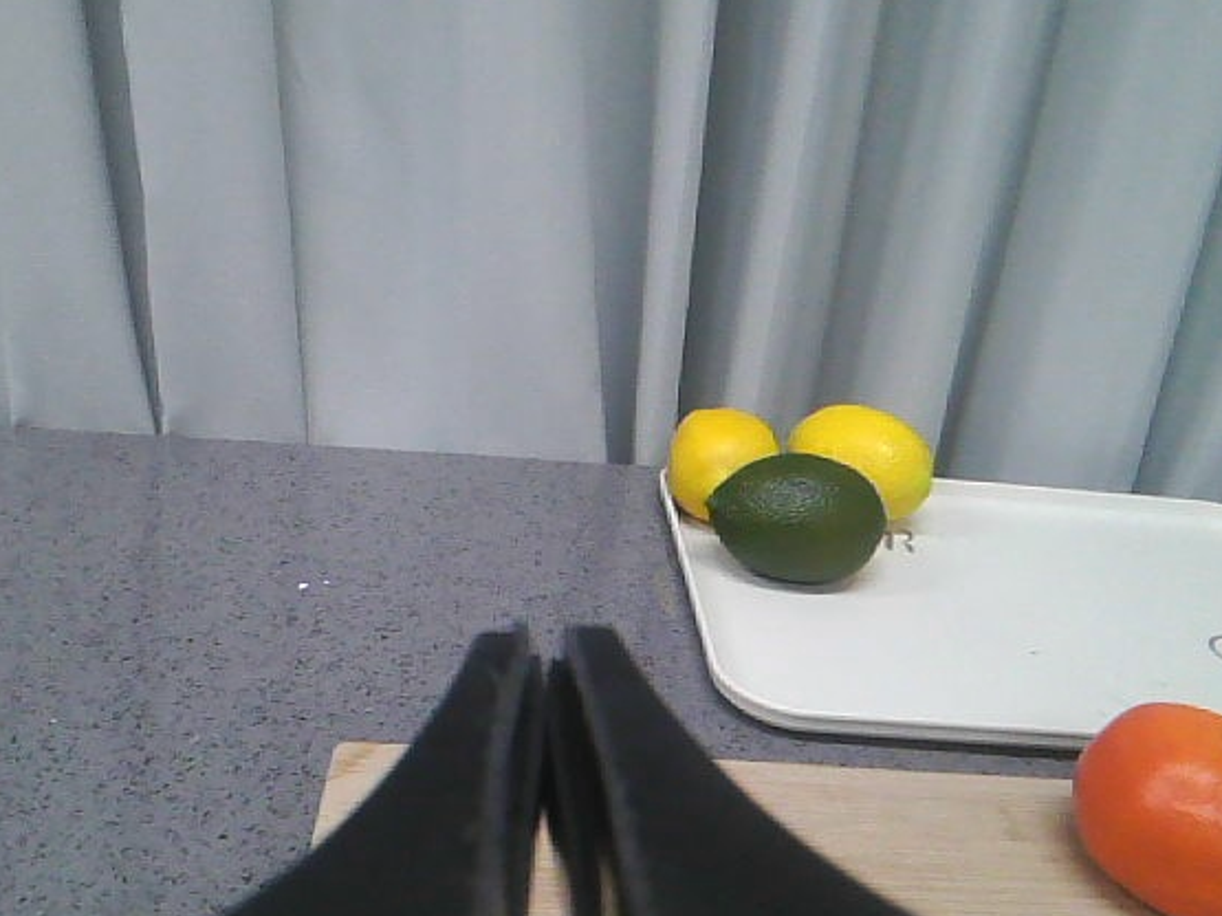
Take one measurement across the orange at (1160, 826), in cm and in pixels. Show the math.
Physical size ≈ 6.2 cm
Endpoints: (1160, 703), (1160, 910)
Size in pixels = 910 - 703 = 207 px
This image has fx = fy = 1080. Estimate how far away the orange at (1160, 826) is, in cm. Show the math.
Distance = focal length * physical size / size in pixels = 1080 * 6.2 / 207 = 32.3 cm
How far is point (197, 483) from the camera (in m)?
0.616
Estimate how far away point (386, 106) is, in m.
0.615
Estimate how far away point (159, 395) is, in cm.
67.1
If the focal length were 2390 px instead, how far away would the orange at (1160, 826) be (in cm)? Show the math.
Distance = focal length * physical size / size in pixels = 2390 * 6.2 / 207 = 71.6 cm
